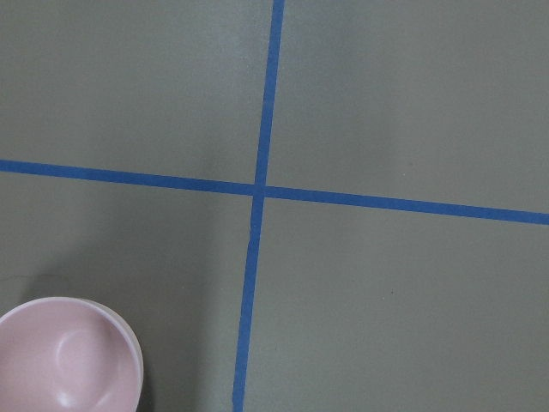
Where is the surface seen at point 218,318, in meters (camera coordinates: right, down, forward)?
(-0.049, 0.099, 0.342)

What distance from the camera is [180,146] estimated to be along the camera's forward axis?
1.141 feet

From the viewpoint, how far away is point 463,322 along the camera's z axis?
0.35m

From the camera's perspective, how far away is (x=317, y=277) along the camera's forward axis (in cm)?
34.7

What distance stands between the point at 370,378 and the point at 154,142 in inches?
11.02

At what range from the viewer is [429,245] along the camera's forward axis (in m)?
0.35

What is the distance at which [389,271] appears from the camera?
0.35 meters

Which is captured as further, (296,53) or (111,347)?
(296,53)

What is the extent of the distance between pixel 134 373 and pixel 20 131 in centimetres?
22.9

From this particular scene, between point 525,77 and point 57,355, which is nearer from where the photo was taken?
point 57,355

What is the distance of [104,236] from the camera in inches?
13.47

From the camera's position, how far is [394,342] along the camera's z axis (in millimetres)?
347

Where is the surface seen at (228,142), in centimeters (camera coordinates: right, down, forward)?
(-4.1, -5.5, 35.0)

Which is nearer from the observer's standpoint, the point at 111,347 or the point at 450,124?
the point at 111,347

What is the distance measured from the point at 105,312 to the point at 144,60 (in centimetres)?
21.6

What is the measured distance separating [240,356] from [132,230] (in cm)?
14.4

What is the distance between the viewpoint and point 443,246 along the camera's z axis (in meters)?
0.35

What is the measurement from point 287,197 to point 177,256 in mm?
108

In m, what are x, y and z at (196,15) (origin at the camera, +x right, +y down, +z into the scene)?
(-0.070, -0.169, 0.354)

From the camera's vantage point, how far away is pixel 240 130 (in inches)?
13.80

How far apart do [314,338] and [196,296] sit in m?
0.11
